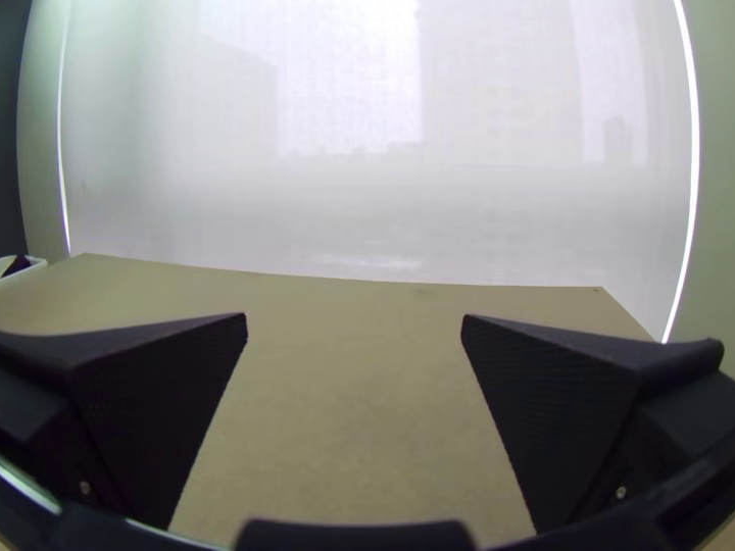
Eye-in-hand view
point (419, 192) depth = 639 mm
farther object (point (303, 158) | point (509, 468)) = point (303, 158)
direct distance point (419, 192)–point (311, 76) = 315 mm
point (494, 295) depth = 501 mm
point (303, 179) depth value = 678 mm
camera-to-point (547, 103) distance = 530 mm
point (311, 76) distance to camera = 604 mm
